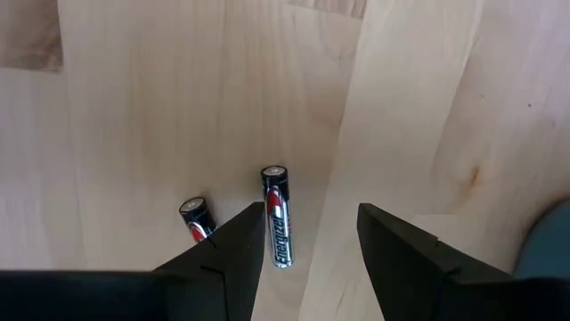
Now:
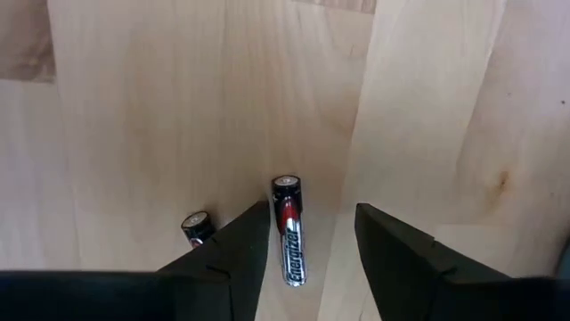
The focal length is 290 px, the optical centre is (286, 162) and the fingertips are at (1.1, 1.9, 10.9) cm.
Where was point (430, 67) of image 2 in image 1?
[412, 69]
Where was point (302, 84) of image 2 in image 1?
[295, 81]
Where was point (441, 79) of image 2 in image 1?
[422, 81]
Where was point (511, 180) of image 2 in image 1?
[482, 175]
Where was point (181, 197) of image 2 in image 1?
[179, 184]
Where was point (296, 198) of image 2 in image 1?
[282, 188]
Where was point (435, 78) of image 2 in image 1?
[416, 80]
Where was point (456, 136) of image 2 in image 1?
[434, 134]
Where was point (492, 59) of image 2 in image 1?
[469, 64]
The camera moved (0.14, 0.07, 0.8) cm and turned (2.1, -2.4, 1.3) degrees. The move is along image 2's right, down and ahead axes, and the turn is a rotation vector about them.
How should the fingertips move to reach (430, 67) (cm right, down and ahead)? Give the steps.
Same point in image 1: (412, 69)
Lens distortion: small
With the camera's turn undone = (412, 69) rotated by (-2.1, 2.4, -1.3) degrees = (423, 76)
Shift in y = 76 - 67 = 9 px, too small to triangulate
Depth by eye ≈ 9.8 cm
Right of the camera = (x - centre x) · depth / focal length = (430 - 286) · 9.8 / 290 = 4.9 cm
Down from the camera = (y - centre y) · depth / focal length = (67 - 162) · 9.8 / 290 = -3.2 cm
Offset = (right, down, depth) - fingertips = (4.9, -3.2, 9.8) - (1.1, 1.9, 10.9) = (3.8, -5.1, -1.1) cm
Between the fingers? no
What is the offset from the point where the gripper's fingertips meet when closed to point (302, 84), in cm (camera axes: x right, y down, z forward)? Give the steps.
Same point in image 1: (295, 81)
Lens distortion: small
With the camera's turn undone = (295, 81) rotated by (-2.1, 2.4, -1.3) degrees = (305, 92)
Shift in y = 92 - 84 = 8 px, too small to triangulate
Depth by eye ≈ 9.3 cm
Right of the camera = (x - centre x) · depth / focal length = (302 - 286) · 9.3 / 290 = 0.5 cm
Down from the camera = (y - centre y) · depth / focal length = (84 - 162) · 9.3 / 290 = -2.5 cm
Offset = (right, down, depth) - fingertips = (0.5, -2.5, 9.3) - (1.1, 1.9, 10.9) = (-0.6, -4.4, -1.6) cm
Between the fingers? no
